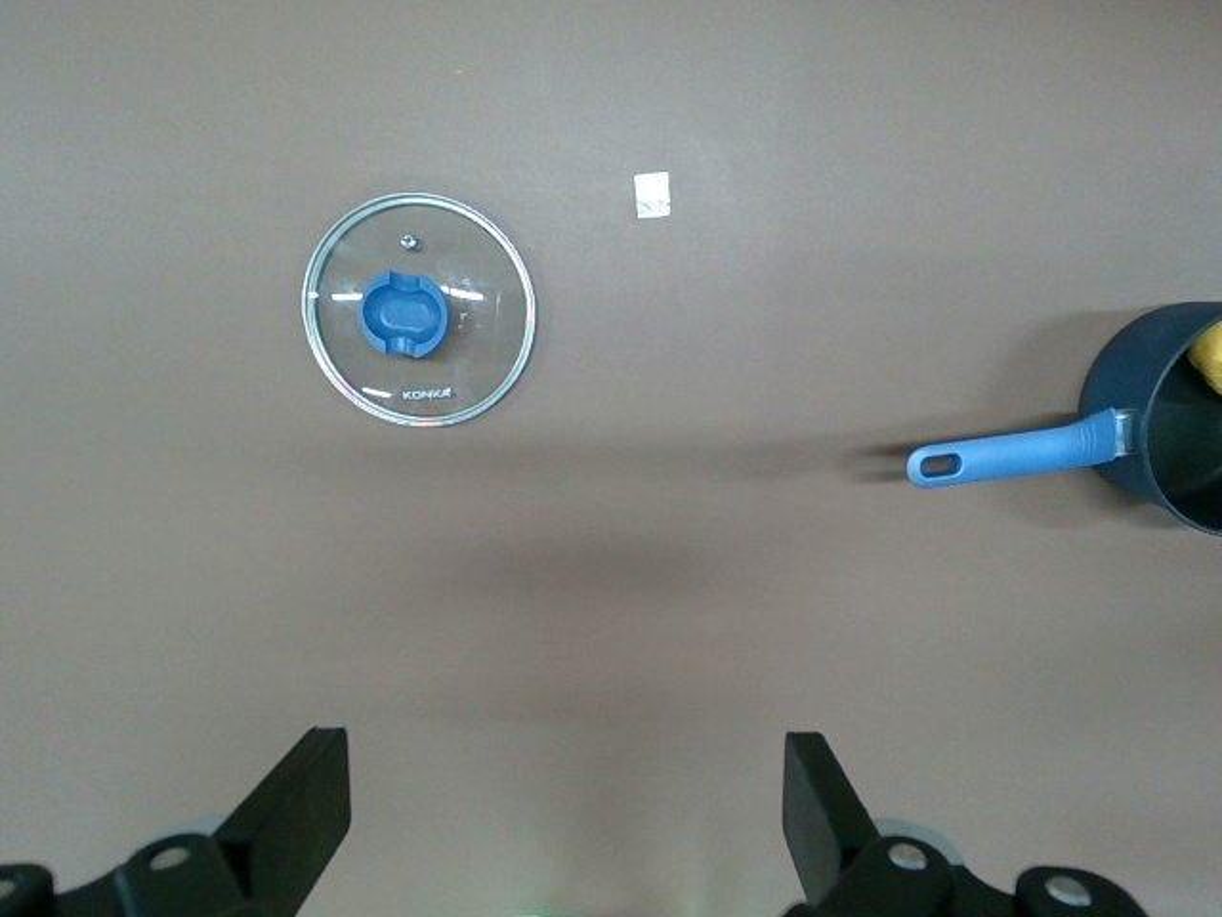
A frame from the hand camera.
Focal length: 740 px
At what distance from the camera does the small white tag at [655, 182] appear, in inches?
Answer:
21.3 inches
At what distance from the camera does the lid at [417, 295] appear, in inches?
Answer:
20.2 inches
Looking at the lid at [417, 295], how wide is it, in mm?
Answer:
172 millimetres
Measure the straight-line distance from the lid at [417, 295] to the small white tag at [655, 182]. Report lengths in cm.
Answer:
19.2 centimetres
